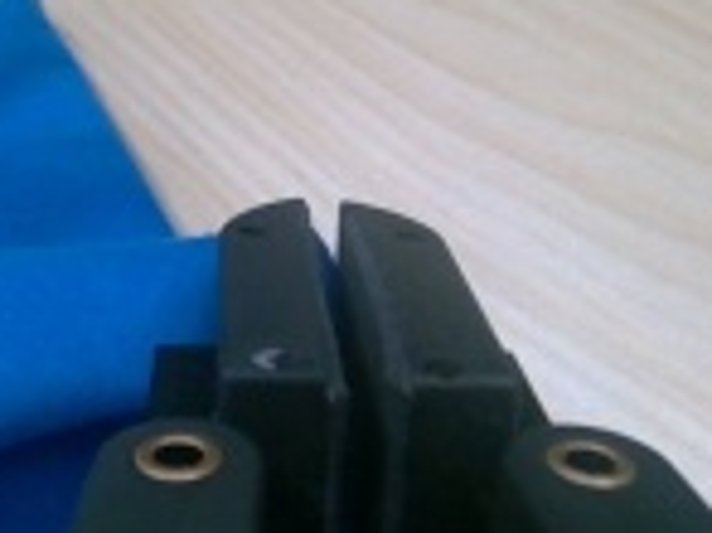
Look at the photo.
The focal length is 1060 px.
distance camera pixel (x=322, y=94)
24.4 cm
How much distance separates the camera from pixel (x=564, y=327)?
20.1 cm
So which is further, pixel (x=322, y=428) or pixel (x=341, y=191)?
pixel (x=341, y=191)
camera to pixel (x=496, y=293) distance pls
20.6 cm
